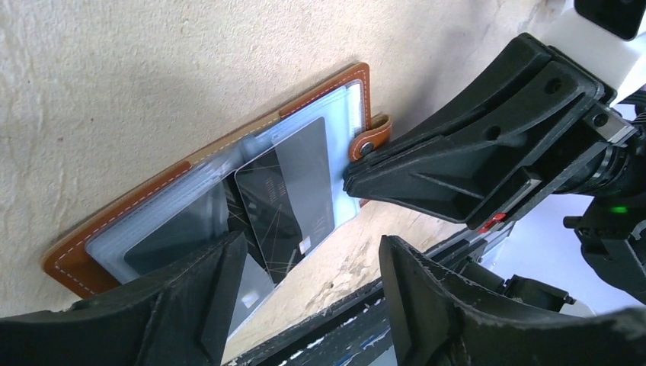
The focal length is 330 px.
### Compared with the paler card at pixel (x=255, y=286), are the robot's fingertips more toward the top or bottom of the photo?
Top

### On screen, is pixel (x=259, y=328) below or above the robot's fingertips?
Below

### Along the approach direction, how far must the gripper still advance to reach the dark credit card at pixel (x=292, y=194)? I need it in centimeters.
2.9 cm

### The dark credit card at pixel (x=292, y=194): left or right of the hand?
Left

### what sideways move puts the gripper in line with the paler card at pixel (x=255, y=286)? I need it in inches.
1.2 in left

